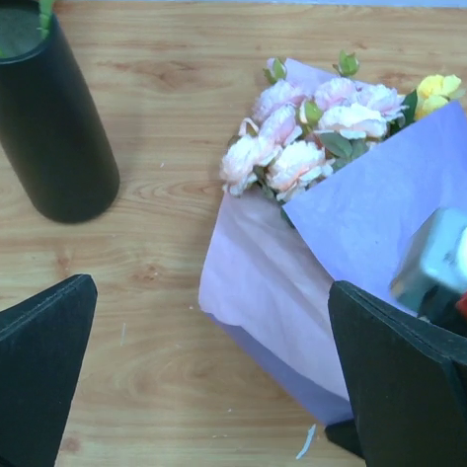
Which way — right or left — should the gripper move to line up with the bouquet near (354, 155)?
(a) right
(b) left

a

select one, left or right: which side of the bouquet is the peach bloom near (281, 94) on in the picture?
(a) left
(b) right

a

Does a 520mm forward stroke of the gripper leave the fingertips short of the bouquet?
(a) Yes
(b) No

b

